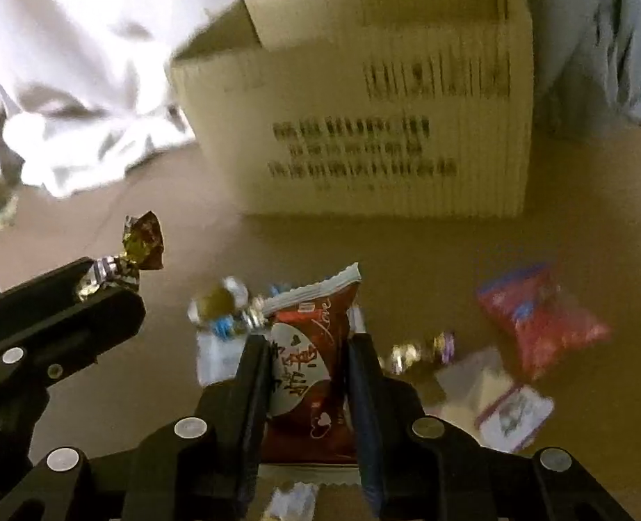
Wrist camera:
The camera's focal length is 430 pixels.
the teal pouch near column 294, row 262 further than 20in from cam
not in frame
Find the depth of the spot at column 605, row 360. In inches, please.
8.0in
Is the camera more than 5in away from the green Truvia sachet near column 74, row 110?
not in frame
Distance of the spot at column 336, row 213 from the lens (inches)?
12.9in
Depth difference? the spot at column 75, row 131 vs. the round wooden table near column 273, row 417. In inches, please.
round wooden table not visible
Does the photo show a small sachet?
yes
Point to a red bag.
column 545, row 319
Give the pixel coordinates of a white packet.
column 500, row 410
